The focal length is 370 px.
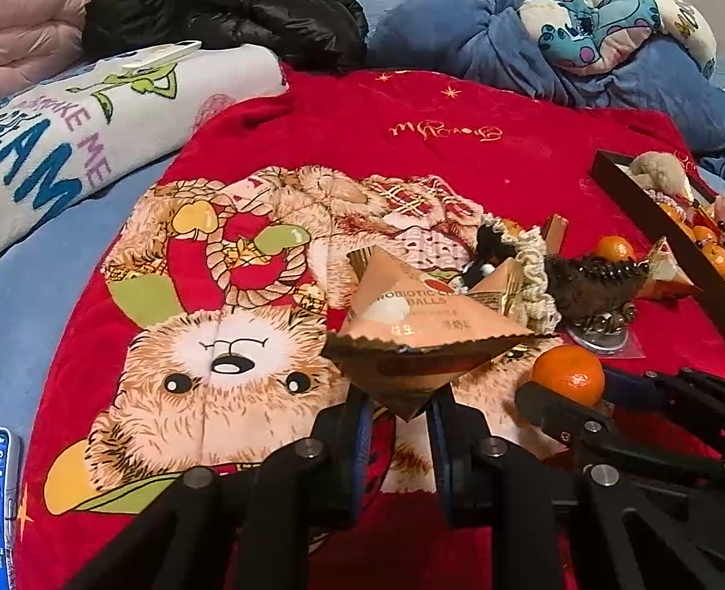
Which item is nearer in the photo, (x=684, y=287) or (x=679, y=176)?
(x=684, y=287)

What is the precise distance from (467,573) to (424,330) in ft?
0.343

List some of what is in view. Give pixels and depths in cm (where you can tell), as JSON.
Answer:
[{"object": "bunched blue blanket", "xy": [653, 83], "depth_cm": 51.2}, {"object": "black jacket", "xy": [228, 6], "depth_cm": 50.8}, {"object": "orange triangular snack packet", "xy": [426, 325], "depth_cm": 8.4}, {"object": "rolled white printed blanket", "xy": [36, 157]}]

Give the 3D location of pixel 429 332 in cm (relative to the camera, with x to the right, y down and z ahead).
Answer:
(1.5, 0.9, 8.3)

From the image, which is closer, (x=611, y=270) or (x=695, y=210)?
(x=611, y=270)

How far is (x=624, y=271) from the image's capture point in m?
0.211

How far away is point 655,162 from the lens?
0.342m

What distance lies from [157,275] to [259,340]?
7.5 cm

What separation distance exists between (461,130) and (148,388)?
0.481m

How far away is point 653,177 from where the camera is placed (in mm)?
346

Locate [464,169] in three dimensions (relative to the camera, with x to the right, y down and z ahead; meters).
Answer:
(0.107, -0.133, 0.364)

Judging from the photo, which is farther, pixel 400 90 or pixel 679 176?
pixel 400 90

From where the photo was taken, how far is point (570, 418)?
12.8 cm

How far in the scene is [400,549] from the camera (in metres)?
0.116

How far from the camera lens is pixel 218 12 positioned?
517 millimetres

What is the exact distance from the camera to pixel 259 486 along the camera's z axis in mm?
68

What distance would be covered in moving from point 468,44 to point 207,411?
80.7 cm

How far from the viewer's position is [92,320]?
16.3 cm
